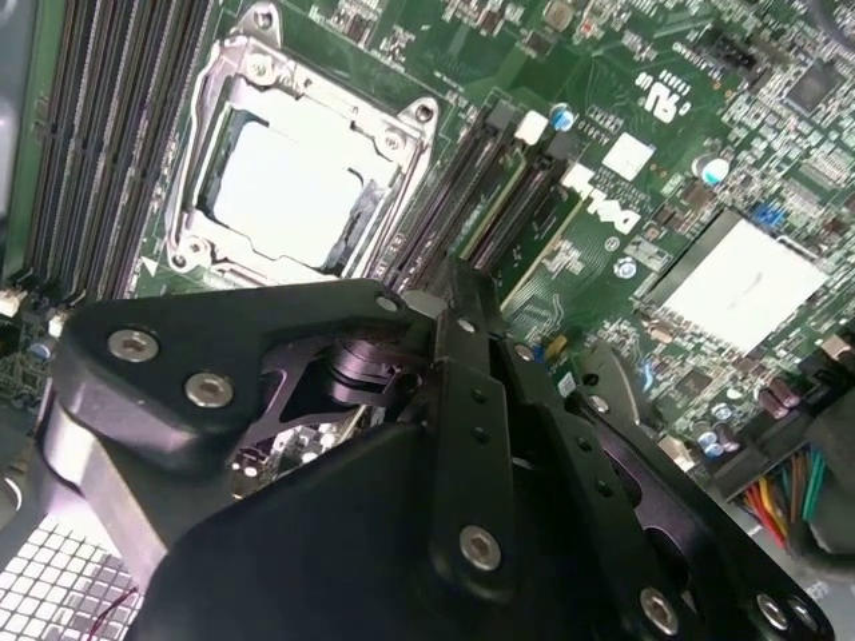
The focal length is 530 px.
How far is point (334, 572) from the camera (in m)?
0.06
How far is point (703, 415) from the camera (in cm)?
23.5
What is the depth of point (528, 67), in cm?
16.5
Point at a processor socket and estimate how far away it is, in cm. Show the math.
Pixel: (301, 176)
Edges: (190, 118), (393, 229)
Span in pixels = sqrt((393 - 190)^2 + (229 - 118)^2) = 231 px
Real span: about 7.6 cm
Depth = focal length * real span / span in pixels = 530 * 7.6 / 231 = 17.4 cm
